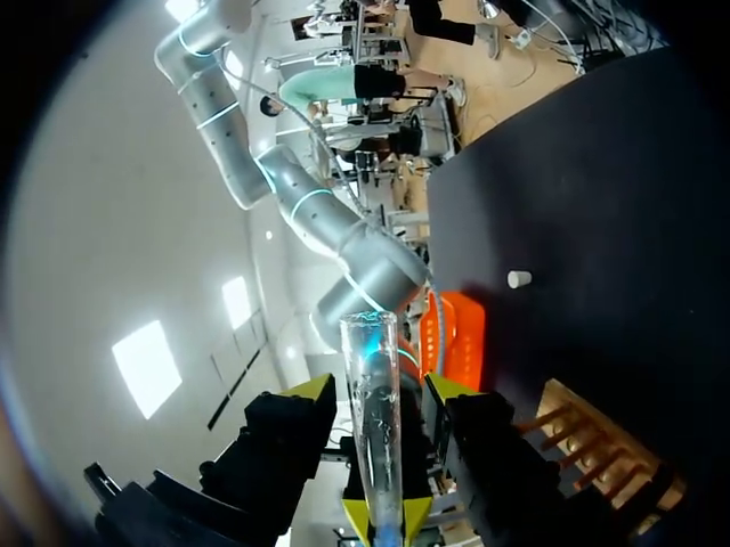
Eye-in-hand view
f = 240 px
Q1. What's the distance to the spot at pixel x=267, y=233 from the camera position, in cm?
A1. Looks like 404.0 centimetres.

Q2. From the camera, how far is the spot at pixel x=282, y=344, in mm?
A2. Depth: 4105 millimetres.

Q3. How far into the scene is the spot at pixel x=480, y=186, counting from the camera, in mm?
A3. The depth is 352 millimetres.

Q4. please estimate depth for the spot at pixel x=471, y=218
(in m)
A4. The camera is 0.407 metres from the spot at pixel x=471, y=218.

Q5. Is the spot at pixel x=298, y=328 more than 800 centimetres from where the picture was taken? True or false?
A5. False

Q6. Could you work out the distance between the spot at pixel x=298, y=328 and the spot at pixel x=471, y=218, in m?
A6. ~5.433 metres

